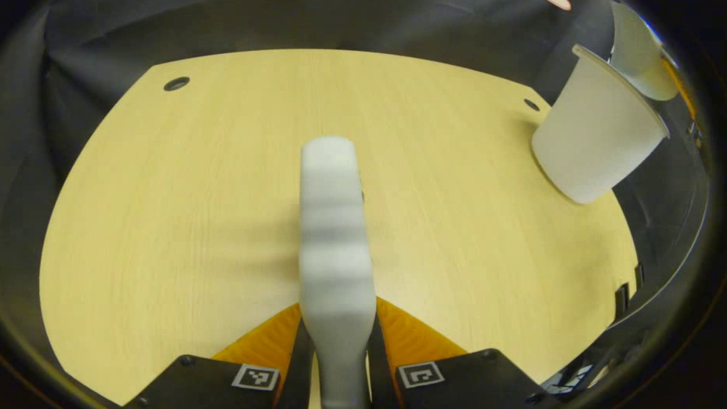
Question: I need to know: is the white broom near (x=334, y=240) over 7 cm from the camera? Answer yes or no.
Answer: yes

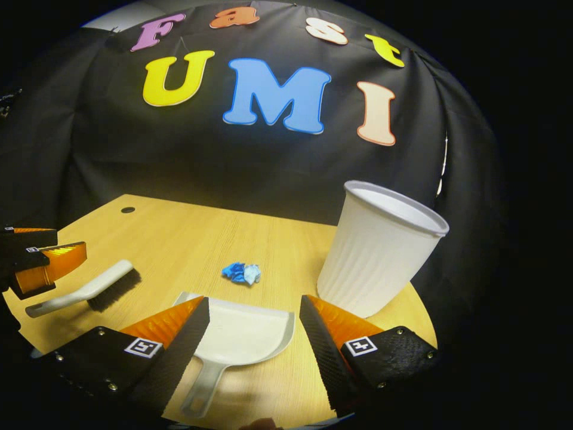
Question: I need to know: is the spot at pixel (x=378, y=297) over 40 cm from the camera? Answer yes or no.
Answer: no

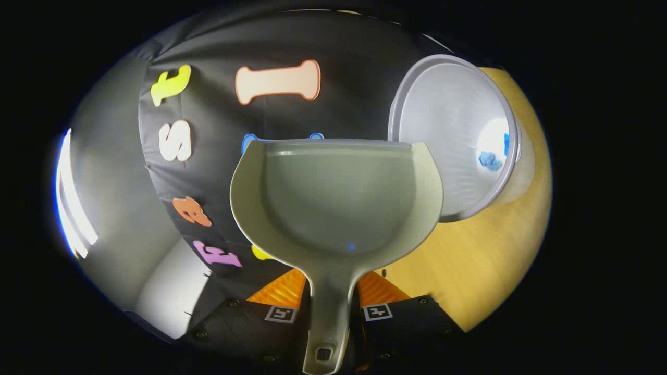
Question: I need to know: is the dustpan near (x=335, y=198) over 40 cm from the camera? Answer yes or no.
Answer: no

